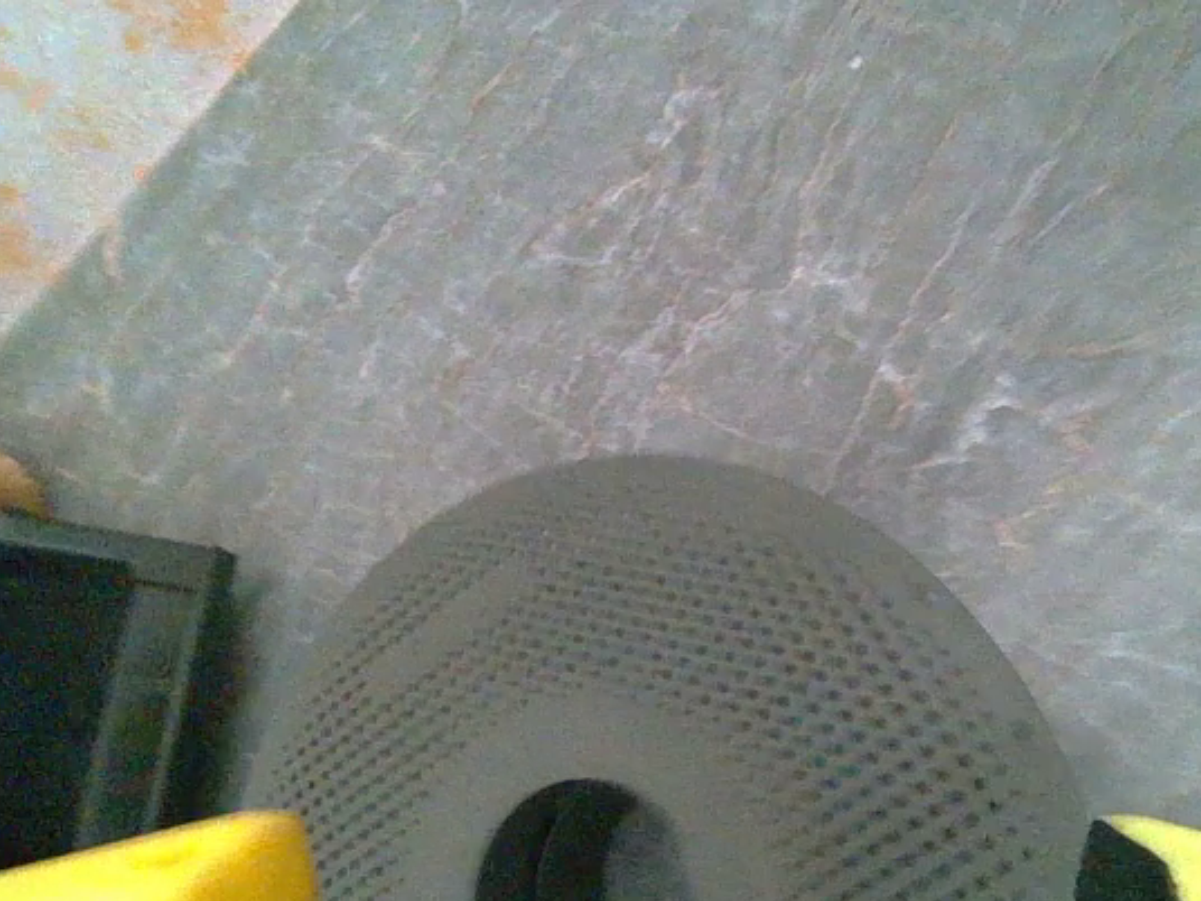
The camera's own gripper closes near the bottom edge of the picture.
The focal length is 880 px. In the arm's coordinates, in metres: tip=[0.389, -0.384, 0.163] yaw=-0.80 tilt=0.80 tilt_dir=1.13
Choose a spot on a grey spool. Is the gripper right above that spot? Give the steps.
Grey spool: at (816, 673)
Going straight down, the gripper lands at: (835, 837)
Gap right in the image ≈ -0.002 m
Gap up in the image ≈ 0.031 m
Image right, in the arm's axes = (cos(yaw), sin(yaw)) = (cos(-0.80), sin(-0.80)) = (0.697, -0.717)
Image up, in the arm's axes = (-sin(yaw), cos(yaw)) = (0.717, 0.697)
Move = gap right · image right + gap up · image up = -0.002 · (0.697, -0.717) + 0.031 · (0.717, 0.697) = (0.021, 0.023) m
New position = tip + move = (0.389, -0.384) + (0.021, 0.023) = (0.410, -0.361) m
Length of the move = √(0.021² + 0.023²) = 0.031 m
Lined up (within 0.02 m)? 0.031 ≥ 0.02, so no
